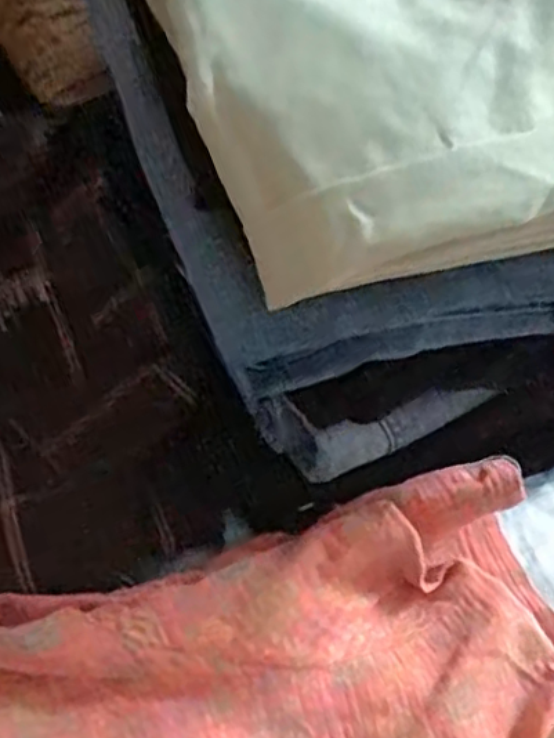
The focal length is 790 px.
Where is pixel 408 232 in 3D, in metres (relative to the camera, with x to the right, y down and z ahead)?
(0.045, -0.044, 0.265)

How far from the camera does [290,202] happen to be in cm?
26.3

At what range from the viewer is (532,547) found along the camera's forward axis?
0.424 m

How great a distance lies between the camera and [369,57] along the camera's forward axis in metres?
0.274

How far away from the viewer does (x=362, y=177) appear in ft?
0.866

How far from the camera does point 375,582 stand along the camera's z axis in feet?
1.259

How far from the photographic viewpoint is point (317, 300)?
0.305m

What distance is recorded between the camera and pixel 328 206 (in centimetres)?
26.1

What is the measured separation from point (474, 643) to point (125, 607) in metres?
0.166

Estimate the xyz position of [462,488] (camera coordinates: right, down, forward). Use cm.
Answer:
(9.5, 6.2, 38.8)

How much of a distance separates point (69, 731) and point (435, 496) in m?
0.201

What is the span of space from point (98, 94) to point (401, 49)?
0.250 meters

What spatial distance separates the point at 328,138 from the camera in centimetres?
26.7

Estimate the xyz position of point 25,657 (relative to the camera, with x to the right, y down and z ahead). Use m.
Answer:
(-0.107, 0.125, 0.342)

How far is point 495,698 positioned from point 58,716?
0.663 feet

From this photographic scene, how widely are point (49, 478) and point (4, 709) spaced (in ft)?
0.712

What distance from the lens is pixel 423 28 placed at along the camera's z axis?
288 millimetres

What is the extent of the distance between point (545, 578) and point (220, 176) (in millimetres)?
281
